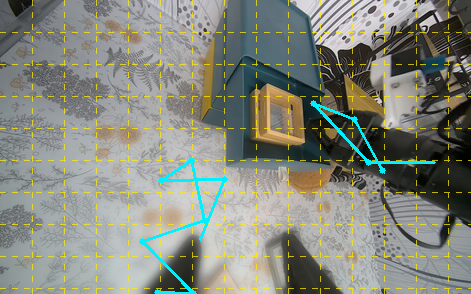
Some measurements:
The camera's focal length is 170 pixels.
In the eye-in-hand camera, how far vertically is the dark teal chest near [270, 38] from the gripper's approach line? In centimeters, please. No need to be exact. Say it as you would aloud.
twelve centimetres up

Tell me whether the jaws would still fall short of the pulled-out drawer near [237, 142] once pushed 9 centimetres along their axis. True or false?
true

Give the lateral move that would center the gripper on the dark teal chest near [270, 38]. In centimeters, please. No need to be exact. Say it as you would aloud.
six centimetres right

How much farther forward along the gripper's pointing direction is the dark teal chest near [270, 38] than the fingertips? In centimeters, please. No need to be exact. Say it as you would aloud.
twenty-eight centimetres

